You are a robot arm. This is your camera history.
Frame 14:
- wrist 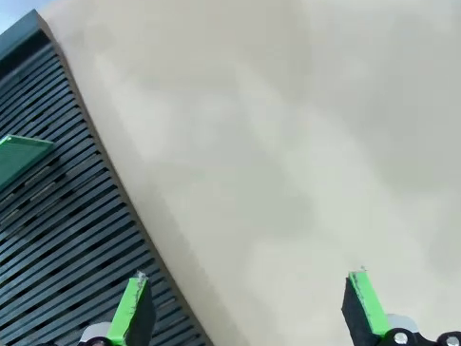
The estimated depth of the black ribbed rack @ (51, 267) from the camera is 0.244m.
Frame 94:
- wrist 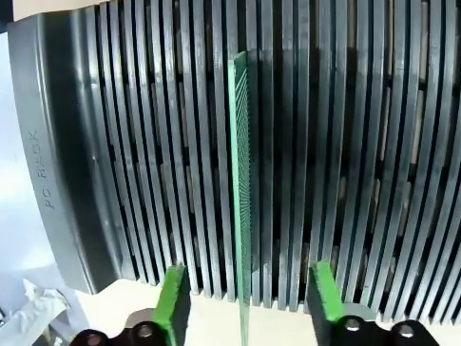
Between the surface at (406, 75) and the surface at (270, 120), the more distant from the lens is the surface at (270, 120).
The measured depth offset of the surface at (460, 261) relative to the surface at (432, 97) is 0.020m.
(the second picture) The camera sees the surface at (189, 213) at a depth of 0.190m.
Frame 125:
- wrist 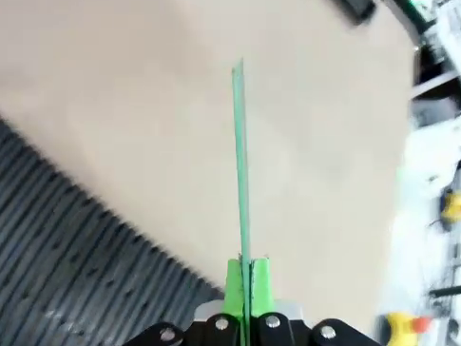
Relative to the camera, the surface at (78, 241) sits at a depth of 0.227m.
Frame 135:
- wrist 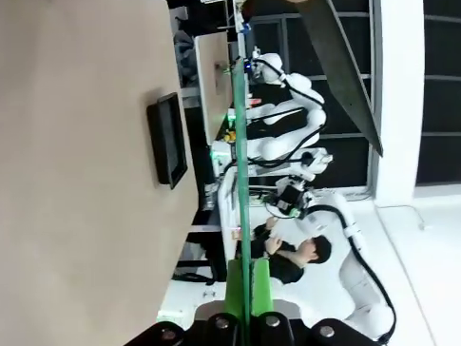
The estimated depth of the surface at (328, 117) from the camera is 4.780m.
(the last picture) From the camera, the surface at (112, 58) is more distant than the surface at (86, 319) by 0.127m.
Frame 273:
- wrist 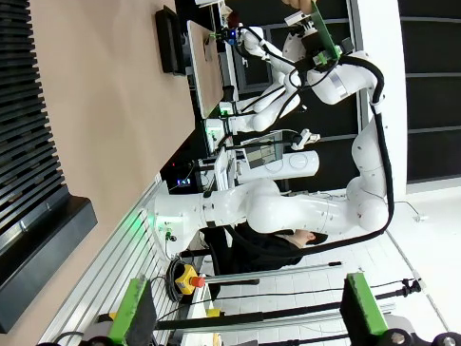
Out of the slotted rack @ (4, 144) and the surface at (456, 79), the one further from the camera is the surface at (456, 79).
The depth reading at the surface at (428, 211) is 4.474m.
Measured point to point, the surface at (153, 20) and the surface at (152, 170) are 0.383m apart.
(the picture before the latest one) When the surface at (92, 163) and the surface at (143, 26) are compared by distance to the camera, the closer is the surface at (92, 163).
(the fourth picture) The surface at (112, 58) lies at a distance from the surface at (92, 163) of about 0.182m.
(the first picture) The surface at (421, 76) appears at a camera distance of 0.281m.
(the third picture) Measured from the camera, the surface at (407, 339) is 0.585m away.
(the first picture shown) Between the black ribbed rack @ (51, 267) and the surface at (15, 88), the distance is 0.170m.
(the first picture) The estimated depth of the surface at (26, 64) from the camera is 0.279m.
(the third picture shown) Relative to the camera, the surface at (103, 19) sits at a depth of 0.314m.
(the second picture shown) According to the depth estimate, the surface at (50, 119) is 0.168m from the camera.
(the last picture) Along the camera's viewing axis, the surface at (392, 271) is 3.508m out.
